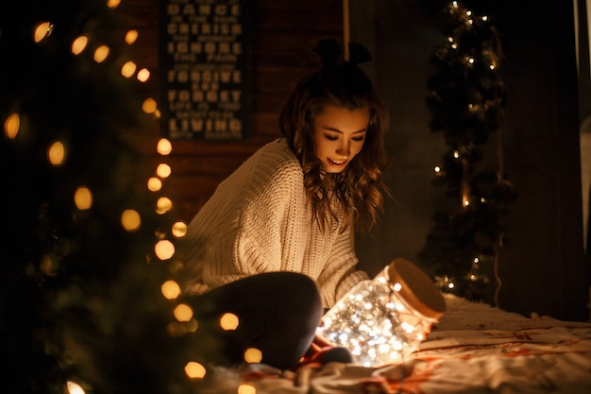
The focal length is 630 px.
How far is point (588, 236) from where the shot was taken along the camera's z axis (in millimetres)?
2955

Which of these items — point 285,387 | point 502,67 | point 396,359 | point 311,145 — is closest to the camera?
point 285,387

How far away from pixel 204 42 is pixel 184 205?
0.83m

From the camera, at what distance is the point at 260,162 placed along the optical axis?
1.62 m

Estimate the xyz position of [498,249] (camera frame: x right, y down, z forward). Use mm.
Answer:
(912, 237, 2842)

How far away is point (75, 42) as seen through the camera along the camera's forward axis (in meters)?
0.80

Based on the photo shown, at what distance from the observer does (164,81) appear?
3184 millimetres

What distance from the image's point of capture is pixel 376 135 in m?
1.74

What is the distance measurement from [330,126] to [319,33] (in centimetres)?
181

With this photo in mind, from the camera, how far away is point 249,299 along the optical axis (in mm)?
1338

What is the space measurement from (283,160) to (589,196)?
1.97 metres

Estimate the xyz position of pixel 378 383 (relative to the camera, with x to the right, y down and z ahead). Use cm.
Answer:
(16, 35, 120)

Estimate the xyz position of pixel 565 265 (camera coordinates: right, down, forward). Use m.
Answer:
(1.23, 0.31, 2.89)

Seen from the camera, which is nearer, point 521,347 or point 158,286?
point 158,286

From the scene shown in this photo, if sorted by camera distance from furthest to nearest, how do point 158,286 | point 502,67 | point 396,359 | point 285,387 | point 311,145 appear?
point 502,67, point 311,145, point 396,359, point 285,387, point 158,286

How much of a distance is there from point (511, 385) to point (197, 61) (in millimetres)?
2424

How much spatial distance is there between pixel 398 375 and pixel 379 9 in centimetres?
204

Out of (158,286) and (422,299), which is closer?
(158,286)

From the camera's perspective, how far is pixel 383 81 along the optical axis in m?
2.90

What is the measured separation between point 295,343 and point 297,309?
0.08m

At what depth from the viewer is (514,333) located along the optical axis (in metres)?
1.88

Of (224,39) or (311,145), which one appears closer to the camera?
(311,145)

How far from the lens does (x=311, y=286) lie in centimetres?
134
